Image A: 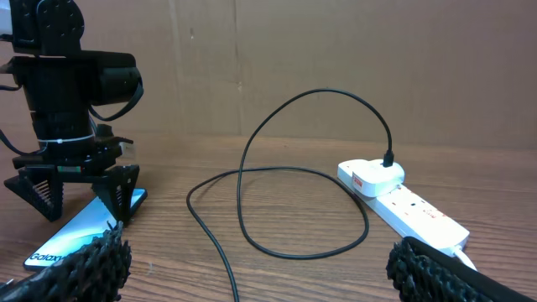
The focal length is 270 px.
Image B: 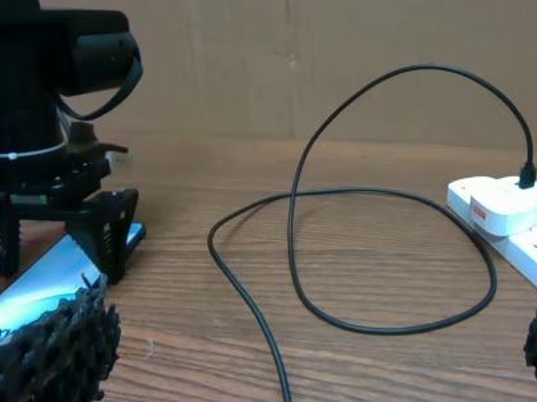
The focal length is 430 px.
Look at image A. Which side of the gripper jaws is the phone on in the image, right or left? left
